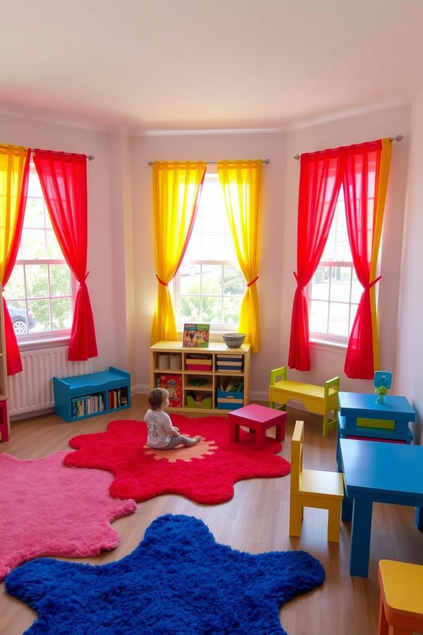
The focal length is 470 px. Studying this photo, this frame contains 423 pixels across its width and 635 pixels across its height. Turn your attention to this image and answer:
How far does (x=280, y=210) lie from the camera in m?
4.68

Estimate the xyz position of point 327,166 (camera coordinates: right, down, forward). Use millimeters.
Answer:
(1040, -1350, 4211)

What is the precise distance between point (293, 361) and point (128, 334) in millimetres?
1717

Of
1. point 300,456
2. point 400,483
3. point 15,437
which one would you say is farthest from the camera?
point 15,437

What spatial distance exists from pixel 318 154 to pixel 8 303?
10.2 ft

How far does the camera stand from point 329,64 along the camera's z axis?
3.09 meters

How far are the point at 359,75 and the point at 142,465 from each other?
3.16 m

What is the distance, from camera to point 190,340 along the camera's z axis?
4.62 meters

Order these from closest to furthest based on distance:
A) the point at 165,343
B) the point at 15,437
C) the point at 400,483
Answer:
the point at 400,483 → the point at 15,437 → the point at 165,343

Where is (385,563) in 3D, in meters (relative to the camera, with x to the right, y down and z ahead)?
(0.68, 0.96, 1.83)

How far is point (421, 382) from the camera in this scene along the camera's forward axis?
3.00 meters

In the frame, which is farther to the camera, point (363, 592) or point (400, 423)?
point (400, 423)

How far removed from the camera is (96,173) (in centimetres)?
466

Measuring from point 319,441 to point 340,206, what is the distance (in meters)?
2.10

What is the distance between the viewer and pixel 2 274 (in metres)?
4.00

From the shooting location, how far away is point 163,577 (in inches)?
88.4

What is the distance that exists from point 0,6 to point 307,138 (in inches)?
112

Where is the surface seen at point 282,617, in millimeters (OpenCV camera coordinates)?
(309, 1297, 2033)

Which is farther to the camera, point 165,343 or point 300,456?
point 165,343

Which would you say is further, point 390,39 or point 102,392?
point 102,392

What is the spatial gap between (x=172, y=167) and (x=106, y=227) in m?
0.90

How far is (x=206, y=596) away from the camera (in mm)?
2123

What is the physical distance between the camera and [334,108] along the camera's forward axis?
4043mm
